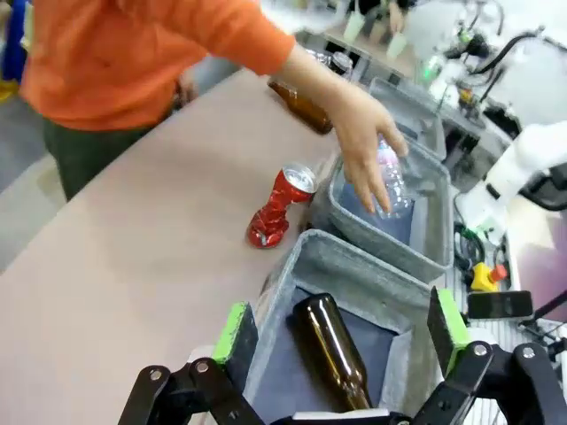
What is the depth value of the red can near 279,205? That's 40.8cm.
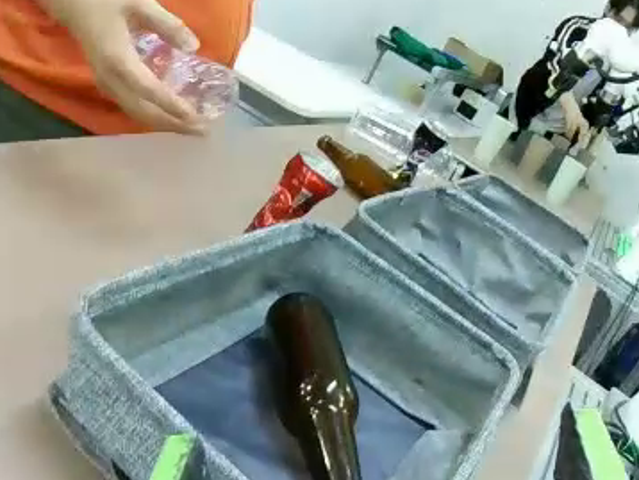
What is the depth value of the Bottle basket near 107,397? That's 30.2cm.
